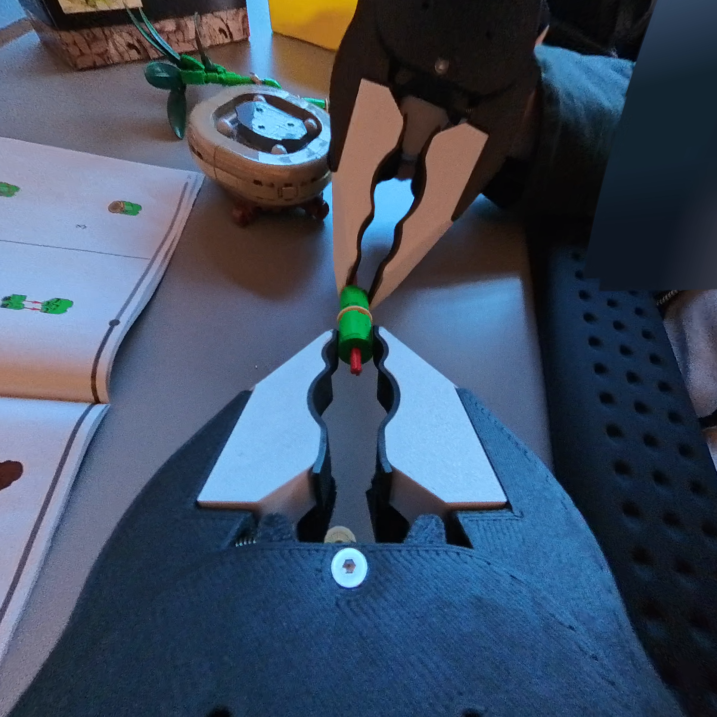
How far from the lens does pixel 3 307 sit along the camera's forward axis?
0.507ft

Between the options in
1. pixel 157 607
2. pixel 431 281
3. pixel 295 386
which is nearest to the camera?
pixel 157 607

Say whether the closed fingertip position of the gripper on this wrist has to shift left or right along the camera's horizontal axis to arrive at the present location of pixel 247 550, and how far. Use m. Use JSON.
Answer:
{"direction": "left", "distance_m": 0.019}

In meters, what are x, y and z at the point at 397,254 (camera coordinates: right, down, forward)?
(0.021, -0.055, 0.158)

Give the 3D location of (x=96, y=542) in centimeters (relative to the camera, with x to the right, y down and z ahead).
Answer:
(-11.4, 8.0, 13.1)

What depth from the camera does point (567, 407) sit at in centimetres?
19.2

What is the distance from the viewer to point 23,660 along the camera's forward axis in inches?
4.40

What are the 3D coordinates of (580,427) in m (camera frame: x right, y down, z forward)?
(0.135, 0.042, 0.183)

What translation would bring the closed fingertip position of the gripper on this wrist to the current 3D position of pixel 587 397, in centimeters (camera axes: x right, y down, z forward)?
(14.5, 3.9, 3.7)

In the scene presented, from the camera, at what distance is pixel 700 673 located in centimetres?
13.3

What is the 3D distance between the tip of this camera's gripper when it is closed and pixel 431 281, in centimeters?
11.3

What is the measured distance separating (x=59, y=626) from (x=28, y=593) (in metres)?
0.018

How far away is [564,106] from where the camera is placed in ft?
0.722

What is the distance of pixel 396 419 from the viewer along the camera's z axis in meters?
0.084

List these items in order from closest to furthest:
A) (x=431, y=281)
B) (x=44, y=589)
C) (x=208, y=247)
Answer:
(x=44, y=589), (x=208, y=247), (x=431, y=281)

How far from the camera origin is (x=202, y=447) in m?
0.076

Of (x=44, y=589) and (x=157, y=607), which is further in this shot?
(x=44, y=589)

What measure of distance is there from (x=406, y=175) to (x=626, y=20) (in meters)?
0.987

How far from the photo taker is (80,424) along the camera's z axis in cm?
14.5

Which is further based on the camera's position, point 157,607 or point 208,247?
point 208,247

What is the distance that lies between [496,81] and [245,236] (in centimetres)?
17.3

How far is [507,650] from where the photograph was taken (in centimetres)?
4.2

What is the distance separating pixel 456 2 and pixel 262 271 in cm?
16.5

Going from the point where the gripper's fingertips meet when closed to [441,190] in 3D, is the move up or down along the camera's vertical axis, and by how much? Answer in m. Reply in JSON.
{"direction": "up", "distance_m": 0.070}

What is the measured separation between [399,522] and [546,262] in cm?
23.4

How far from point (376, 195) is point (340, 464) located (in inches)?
9.19
